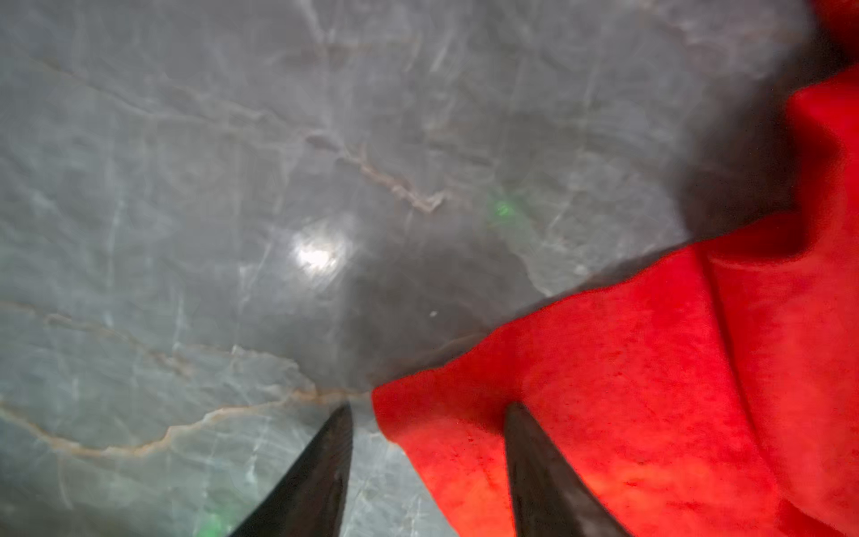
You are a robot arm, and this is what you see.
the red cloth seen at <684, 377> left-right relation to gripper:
Right
